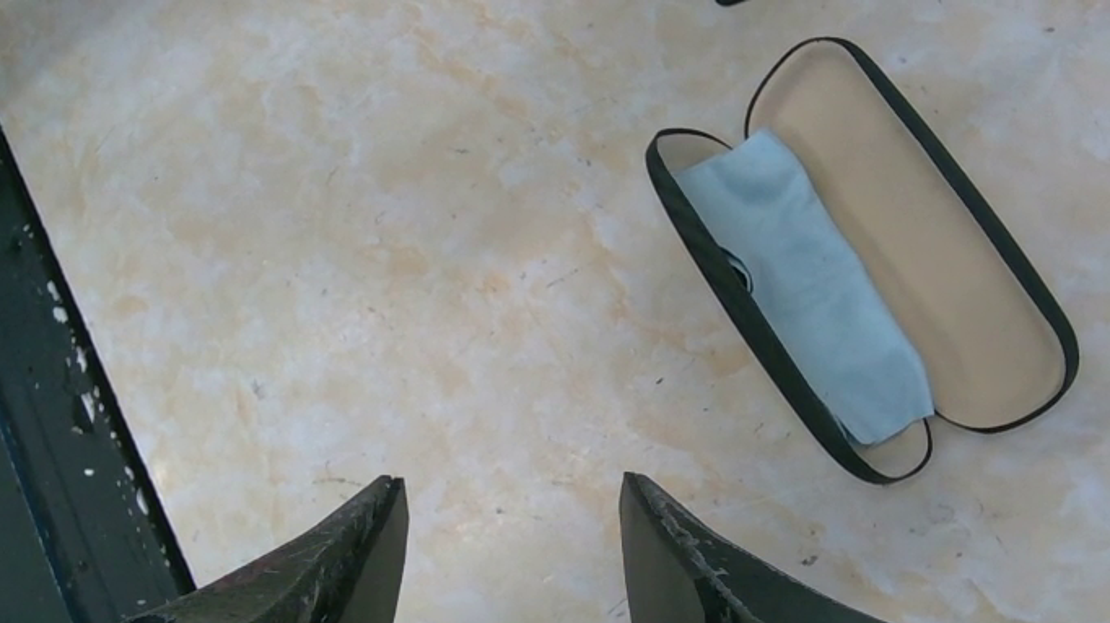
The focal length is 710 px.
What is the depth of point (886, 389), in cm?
26.4
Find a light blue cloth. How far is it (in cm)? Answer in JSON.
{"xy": [747, 187], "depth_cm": 29.1}
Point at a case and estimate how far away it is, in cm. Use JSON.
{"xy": [959, 283], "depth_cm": 27.8}
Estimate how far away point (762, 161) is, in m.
0.288
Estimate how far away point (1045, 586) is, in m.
0.258
